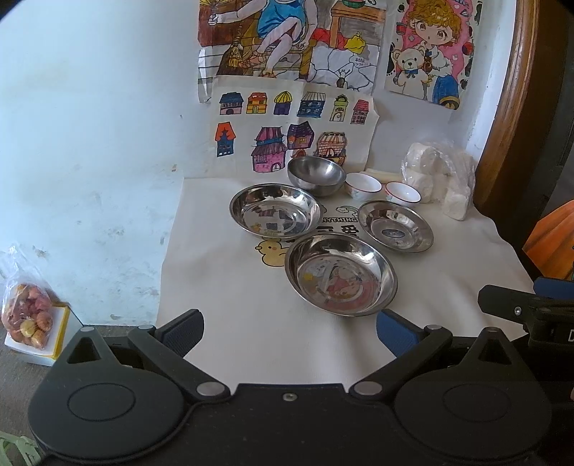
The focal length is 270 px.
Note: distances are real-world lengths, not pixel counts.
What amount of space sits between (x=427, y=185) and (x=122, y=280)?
3.156ft

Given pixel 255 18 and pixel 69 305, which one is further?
pixel 69 305

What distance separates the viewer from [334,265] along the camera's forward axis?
16.73 inches

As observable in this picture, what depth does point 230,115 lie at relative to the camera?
0.51 meters

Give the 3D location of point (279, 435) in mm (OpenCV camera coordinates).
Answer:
(-2, 38, 44)

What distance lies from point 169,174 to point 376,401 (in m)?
0.64

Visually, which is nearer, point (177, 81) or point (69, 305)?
point (177, 81)

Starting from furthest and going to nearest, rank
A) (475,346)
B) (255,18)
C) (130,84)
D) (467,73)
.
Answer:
(467,73) > (130,84) > (255,18) > (475,346)

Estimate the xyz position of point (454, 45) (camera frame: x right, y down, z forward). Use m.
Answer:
(0.418, -0.510, 0.436)

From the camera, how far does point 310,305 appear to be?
1.199 ft

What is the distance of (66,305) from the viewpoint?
0.80 meters

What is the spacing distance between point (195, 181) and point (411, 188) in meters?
0.52

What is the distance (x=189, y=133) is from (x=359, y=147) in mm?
404

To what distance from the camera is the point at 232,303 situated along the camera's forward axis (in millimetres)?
357

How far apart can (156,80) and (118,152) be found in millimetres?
191

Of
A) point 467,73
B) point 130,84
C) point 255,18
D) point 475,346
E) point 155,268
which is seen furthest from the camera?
point 155,268

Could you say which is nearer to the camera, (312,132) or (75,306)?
(312,132)

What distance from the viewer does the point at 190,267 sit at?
1.290 feet

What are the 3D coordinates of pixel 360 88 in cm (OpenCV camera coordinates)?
(15.8, -35.7, 51.4)

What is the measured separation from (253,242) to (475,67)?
74.8 cm

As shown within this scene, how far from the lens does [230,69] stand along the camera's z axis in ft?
1.45

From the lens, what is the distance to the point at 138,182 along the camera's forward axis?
0.57 m

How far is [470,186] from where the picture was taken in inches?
21.66
